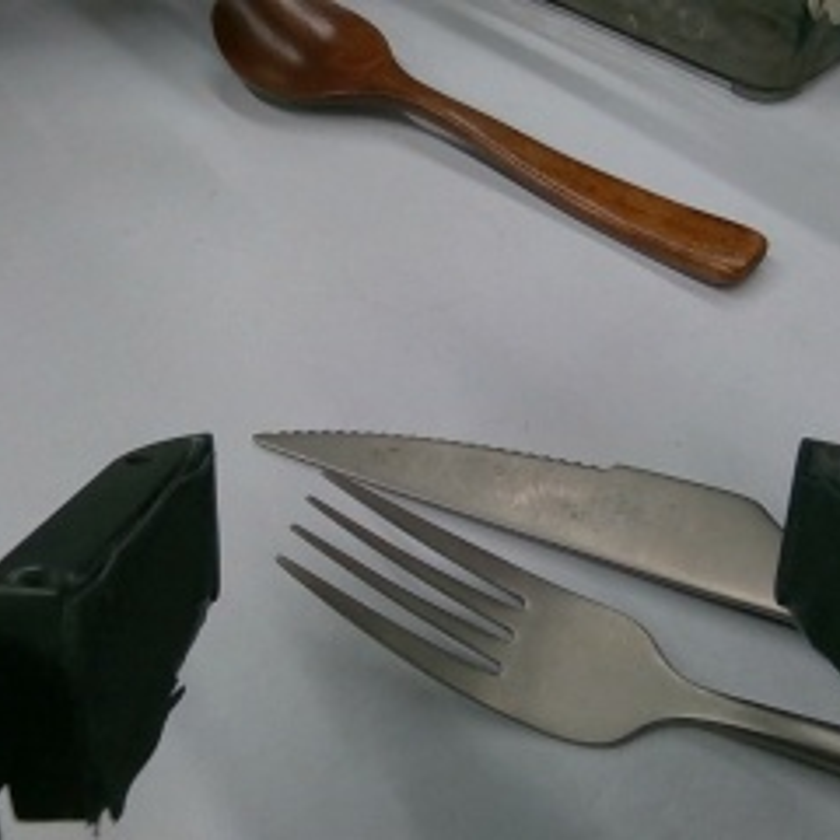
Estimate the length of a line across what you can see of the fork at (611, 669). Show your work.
Actual size ≈ 2.1 cm
Edges: (577, 739), (636, 619)
Size in the image = √((636 − 577)² + (739 − 619)²) = 134 px
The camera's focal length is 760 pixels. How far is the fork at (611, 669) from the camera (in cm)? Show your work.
Depth = focal length × actual size ÷ size in the image = 760 × 2.1 ÷ 134 = 11.9 cm
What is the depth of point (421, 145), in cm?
20.8
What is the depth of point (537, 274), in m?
0.17
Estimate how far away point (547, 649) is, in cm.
12.3
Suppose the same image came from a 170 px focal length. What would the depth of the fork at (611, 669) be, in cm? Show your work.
Depth = focal length × actual size ÷ size in the image = 170 × 2.1 ÷ 134 = 2.7 cm
